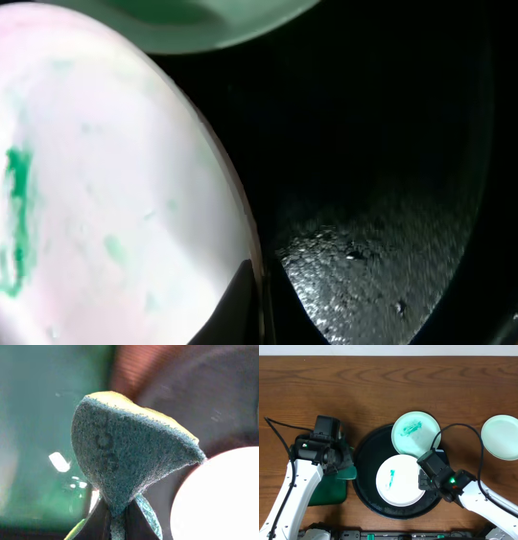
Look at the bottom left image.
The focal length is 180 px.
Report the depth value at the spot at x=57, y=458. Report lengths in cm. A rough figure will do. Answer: 20cm
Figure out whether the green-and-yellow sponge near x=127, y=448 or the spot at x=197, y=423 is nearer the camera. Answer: the green-and-yellow sponge near x=127, y=448
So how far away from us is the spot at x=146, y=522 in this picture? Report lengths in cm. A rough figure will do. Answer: 6cm
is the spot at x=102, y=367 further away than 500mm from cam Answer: no
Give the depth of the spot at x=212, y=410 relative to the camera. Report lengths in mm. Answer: 218mm
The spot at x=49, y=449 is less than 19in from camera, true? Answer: yes
